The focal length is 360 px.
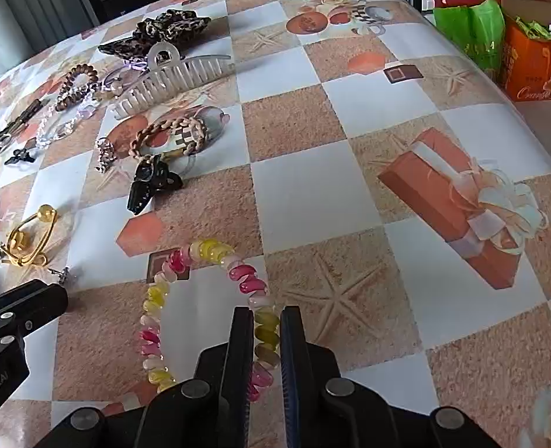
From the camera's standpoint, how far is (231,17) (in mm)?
368

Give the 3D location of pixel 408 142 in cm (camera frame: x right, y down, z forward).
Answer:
(7.9, -4.8, 20.0)

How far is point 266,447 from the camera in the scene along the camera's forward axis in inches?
5.01

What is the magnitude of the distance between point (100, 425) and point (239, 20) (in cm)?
40.2

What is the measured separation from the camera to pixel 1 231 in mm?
235

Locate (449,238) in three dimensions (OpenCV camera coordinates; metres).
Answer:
(0.085, 0.007, 0.162)

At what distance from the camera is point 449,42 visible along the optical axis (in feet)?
0.85

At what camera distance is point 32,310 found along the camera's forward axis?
154 millimetres

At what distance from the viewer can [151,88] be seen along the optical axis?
0.887 feet

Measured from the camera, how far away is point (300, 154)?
21.6cm

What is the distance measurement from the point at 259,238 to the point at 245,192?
1.34 inches

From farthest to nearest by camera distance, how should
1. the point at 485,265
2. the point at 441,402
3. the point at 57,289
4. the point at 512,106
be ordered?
1. the point at 512,106
2. the point at 57,289
3. the point at 485,265
4. the point at 441,402

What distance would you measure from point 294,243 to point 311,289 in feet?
0.09

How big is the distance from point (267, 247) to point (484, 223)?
0.11m

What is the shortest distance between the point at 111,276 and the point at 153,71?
0.17 metres

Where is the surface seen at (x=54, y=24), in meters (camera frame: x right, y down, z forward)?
(-0.487, -0.447, 0.597)

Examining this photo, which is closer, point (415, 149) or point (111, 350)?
point (111, 350)

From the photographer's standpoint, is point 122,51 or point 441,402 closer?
point 441,402

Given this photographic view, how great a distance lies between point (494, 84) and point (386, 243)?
169 mm

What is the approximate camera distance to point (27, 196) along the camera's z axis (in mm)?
252

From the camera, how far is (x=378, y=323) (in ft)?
0.49

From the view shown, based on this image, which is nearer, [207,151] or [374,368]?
[374,368]

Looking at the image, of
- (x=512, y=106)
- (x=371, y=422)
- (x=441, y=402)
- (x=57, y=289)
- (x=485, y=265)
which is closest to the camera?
(x=371, y=422)
